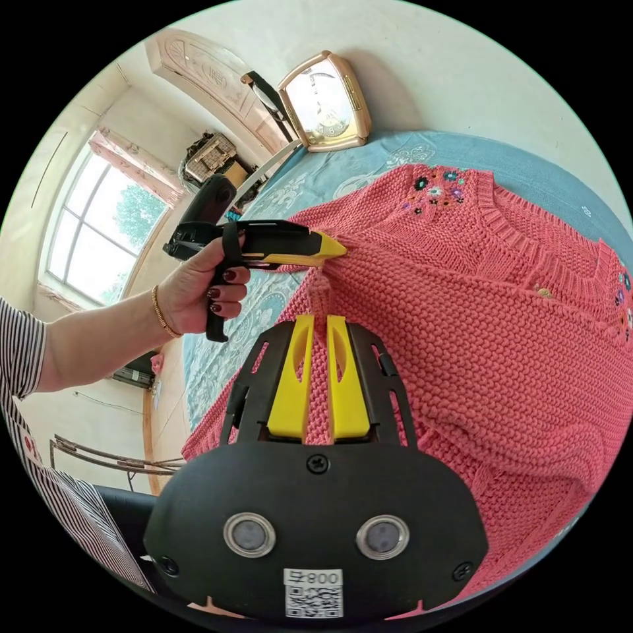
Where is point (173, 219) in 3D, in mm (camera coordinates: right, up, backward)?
(-2052, 1416, -1878)

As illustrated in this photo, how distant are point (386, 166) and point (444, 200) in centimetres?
25.4

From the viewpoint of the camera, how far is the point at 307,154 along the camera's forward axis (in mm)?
662

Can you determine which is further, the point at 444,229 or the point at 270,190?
the point at 270,190

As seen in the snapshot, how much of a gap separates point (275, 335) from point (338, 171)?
597 mm

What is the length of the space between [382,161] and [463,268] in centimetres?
40.8

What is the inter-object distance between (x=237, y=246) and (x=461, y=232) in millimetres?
256

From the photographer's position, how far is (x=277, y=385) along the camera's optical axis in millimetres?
75

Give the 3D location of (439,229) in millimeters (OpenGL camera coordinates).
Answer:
(155, 118, -193)

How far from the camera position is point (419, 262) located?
19.2 cm

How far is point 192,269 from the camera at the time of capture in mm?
145

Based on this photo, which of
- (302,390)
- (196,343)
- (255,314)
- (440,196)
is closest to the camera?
(302,390)

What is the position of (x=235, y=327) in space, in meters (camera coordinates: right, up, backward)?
(-0.190, -0.014, -0.389)

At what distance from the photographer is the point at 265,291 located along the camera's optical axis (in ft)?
1.234

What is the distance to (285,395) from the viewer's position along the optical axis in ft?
0.232

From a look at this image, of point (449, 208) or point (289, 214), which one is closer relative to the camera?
point (449, 208)

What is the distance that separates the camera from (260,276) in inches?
16.24

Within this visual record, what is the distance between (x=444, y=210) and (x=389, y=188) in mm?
115

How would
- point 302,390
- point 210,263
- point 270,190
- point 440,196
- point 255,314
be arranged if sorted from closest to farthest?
point 302,390, point 210,263, point 440,196, point 255,314, point 270,190

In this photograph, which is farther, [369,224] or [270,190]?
[270,190]

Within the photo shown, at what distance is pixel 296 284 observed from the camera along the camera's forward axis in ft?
1.070

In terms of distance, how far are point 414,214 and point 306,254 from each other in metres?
0.185

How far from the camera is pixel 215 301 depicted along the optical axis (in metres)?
0.172
